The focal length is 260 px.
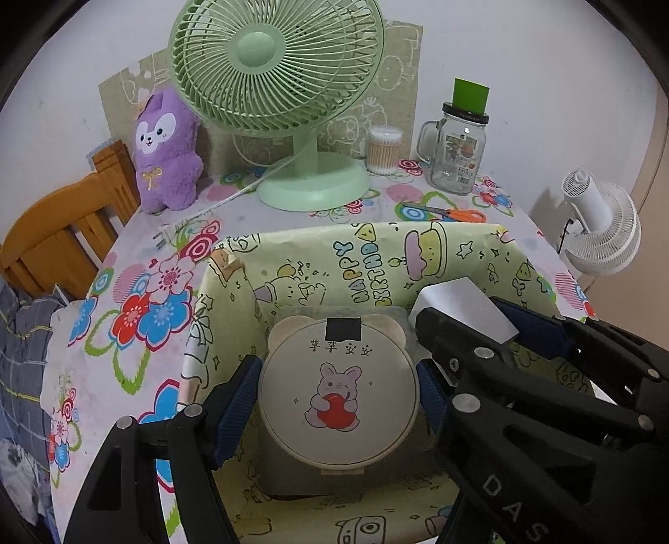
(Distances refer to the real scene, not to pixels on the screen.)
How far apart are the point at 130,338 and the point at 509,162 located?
0.77m

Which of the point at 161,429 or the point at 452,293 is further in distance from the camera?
the point at 452,293

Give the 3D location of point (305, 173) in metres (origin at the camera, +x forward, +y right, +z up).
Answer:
(0.340, -0.046, 0.171)

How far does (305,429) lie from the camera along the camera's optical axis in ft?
0.31

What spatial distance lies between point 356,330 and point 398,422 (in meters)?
0.05

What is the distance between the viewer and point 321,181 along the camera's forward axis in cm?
33.4

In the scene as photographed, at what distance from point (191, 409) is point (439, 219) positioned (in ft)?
1.11

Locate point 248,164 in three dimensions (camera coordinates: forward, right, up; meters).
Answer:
(0.414, -0.165, 0.236)

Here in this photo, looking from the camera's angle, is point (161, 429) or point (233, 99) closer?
point (161, 429)

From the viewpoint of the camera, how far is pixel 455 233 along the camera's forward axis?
0.496 feet

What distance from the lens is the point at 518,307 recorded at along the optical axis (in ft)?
0.35

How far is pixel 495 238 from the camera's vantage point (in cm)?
15.4

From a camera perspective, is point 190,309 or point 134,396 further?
point 190,309

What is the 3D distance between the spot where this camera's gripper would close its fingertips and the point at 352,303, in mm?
61

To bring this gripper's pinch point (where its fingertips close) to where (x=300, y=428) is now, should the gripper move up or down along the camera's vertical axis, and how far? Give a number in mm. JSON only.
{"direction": "down", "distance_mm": 22}

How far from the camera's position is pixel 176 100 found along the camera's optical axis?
0.26 m

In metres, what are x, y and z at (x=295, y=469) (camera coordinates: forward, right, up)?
(0.138, -0.027, -0.115)

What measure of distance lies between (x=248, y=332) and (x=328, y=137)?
39.8cm

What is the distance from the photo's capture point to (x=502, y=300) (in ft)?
0.39

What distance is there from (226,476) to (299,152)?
0.36 m

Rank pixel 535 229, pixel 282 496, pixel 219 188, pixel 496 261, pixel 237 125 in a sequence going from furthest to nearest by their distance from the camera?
1. pixel 219 188
2. pixel 535 229
3. pixel 237 125
4. pixel 496 261
5. pixel 282 496

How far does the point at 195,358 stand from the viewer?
0.314 ft

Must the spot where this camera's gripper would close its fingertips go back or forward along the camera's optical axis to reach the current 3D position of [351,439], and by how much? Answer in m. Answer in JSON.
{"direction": "back", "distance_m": 0.037}

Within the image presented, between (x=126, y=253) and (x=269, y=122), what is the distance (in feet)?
0.94

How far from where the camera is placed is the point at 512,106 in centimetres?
34.3

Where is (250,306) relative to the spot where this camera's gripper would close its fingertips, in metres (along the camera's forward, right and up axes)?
(0.033, -0.057, 0.025)

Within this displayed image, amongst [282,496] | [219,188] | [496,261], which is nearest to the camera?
[282,496]
